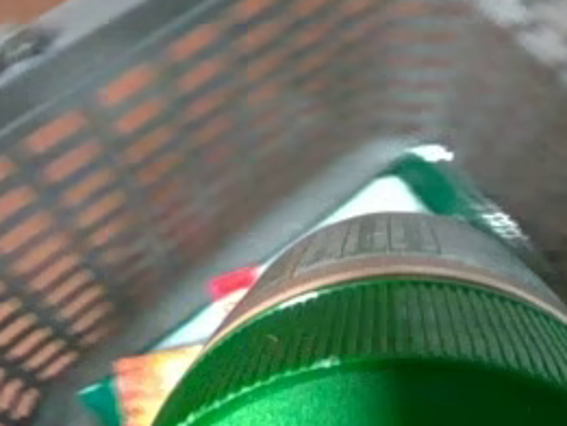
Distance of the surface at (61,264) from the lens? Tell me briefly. I'd say 38.9 centimetres.
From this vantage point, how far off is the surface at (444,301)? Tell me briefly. The surface at (444,301) sits about 7.5 centimetres away.
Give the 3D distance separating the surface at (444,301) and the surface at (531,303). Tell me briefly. About 1.4 centimetres, straight-line.
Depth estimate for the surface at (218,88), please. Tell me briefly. About 37.4 centimetres.
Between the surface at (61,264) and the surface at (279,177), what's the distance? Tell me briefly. Close to 16.0 centimetres.
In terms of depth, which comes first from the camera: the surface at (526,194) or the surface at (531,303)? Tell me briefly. The surface at (531,303), by the look of it.
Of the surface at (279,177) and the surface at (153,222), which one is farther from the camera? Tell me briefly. That would be the surface at (279,177).
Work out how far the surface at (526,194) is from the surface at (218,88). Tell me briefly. Close to 23.8 centimetres.
